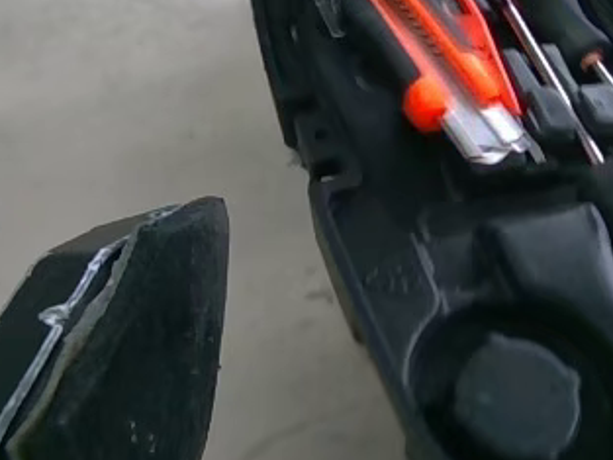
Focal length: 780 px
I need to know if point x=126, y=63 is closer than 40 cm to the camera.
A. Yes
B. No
A
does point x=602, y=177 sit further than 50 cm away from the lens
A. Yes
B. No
B
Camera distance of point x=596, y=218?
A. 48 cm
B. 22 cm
B
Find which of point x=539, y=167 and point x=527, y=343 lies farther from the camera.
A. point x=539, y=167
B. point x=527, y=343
A
